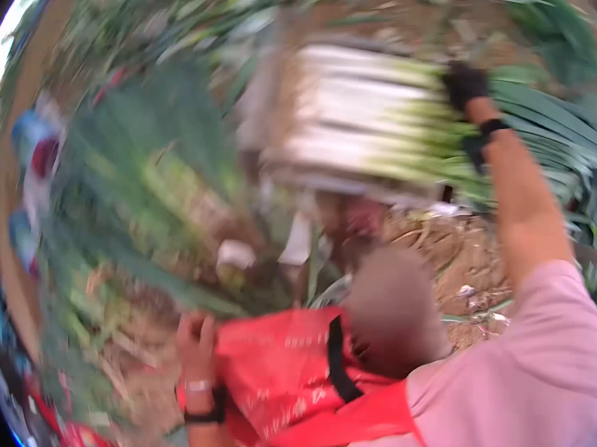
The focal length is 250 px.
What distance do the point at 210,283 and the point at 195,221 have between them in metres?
0.19

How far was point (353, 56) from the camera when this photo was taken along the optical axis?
38.5 centimetres

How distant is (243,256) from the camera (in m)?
0.62

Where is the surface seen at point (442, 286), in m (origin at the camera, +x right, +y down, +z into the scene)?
(0.462, 0.209, 0.676)

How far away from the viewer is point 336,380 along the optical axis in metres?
0.30

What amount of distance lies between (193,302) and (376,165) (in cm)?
67.4

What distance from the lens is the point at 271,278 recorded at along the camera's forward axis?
663 mm

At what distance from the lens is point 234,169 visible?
0.67 meters

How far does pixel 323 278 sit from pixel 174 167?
53.7cm

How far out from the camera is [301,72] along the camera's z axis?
0.41m

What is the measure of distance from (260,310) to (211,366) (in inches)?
13.74

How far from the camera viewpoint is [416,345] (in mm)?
282

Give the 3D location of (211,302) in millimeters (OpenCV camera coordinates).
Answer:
(-269, 243, 696)

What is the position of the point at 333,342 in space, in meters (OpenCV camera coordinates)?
(0.060, 0.217, 0.402)

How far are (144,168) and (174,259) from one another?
11.31 inches

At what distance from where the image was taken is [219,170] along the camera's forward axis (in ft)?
2.19

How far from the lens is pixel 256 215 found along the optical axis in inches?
25.83
